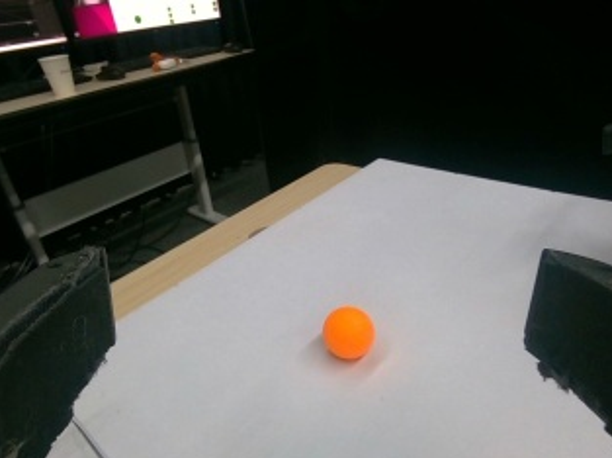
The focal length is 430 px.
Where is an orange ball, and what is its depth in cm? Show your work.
Position in the image: (349, 331)
Opposite edges: (349, 306), (349, 359)
Apparent span = 359 - 306 = 53 px
True span ~ 4.0 cm
Distance from the camera = focal length * true span / apparent span = 430 * 4.0 / 53 = 32.5 cm
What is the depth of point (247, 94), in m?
2.43
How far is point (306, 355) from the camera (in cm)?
34.9
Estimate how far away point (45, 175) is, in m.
1.64
